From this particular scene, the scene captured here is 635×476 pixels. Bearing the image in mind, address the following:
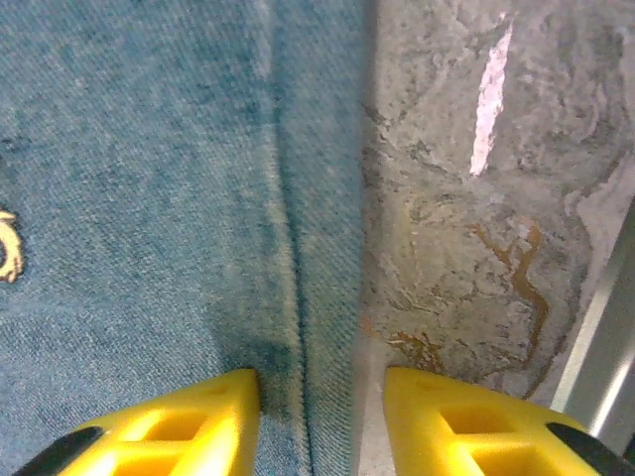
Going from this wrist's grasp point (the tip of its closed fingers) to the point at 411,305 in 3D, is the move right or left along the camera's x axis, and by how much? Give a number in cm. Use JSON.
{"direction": "right", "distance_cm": 1.9}

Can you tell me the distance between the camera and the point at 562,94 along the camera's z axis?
64 millimetres

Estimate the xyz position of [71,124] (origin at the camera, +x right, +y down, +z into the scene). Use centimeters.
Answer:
(-4.9, -2.3, 7.6)

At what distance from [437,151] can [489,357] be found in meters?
0.05

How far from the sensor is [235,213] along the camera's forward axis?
0.08m

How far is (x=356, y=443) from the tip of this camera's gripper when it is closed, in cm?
2.2

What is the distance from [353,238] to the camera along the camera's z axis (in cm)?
7.7

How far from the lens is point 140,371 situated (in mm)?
95

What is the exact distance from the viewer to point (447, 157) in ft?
0.23

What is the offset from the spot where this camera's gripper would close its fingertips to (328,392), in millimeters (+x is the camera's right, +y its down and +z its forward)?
(1, 1, -2)

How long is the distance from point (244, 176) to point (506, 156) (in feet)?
0.16

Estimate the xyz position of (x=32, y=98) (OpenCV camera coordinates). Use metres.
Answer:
(-0.056, -0.027, 0.075)

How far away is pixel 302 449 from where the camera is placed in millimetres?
99

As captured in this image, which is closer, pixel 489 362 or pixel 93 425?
pixel 93 425

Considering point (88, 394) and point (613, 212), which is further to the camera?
point (88, 394)

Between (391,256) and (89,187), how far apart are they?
64 mm

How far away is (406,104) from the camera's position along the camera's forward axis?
0.219 ft

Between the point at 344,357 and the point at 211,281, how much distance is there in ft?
0.11

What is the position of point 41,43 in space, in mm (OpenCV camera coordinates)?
(-52, -36, 72)

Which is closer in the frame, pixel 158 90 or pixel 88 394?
pixel 158 90

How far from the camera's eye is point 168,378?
9.4cm

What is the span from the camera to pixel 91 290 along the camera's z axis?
0.09 meters
